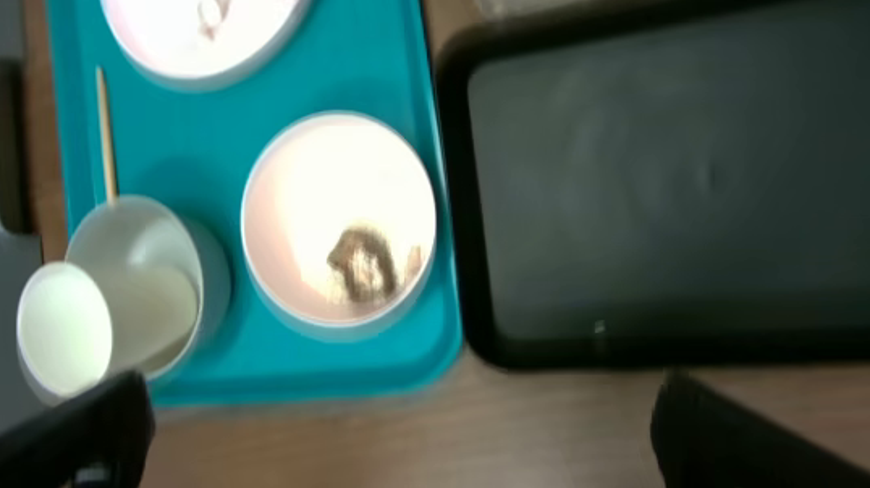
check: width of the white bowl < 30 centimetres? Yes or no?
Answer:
Yes
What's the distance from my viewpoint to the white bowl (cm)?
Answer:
32.7
